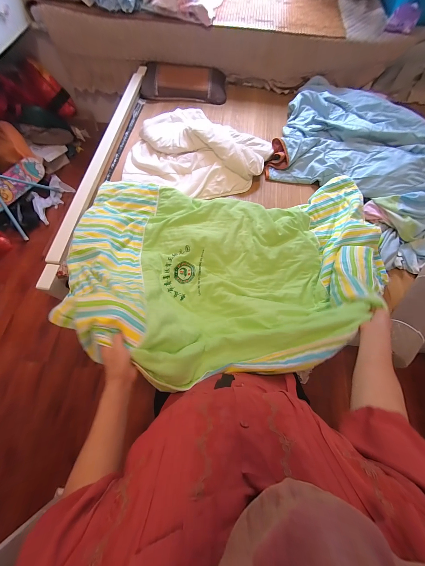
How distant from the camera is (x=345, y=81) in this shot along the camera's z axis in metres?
1.22

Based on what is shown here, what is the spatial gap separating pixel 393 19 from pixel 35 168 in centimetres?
226.6

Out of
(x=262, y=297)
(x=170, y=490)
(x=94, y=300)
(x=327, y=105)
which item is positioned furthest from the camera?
(x=327, y=105)

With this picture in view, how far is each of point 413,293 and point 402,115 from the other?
0.96 metres

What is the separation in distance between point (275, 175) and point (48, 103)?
5.385ft

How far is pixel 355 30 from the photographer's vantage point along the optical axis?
111.2cm

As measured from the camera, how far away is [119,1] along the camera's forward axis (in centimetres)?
105.3

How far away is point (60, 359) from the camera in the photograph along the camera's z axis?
1.05m

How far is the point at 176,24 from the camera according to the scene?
1113mm

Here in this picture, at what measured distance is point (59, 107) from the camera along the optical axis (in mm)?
1433

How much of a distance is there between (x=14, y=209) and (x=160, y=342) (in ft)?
4.93

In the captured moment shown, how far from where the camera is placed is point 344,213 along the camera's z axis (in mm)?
883

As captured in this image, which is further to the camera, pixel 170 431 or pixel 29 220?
pixel 29 220

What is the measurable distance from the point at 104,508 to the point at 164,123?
1.37 metres

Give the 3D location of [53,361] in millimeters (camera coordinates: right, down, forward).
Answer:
(-822, 408, 1047)

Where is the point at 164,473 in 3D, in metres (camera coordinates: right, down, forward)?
(-0.054, 0.216, 0.229)

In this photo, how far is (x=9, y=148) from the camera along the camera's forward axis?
4.169ft

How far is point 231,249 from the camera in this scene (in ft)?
2.64

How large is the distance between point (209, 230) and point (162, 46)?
1.28 metres

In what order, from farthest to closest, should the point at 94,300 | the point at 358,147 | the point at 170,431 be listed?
the point at 358,147
the point at 94,300
the point at 170,431

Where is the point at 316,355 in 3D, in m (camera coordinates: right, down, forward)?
(0.275, 0.191, 0.533)

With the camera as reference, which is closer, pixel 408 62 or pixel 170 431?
pixel 170 431

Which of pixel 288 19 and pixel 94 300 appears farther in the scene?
pixel 288 19
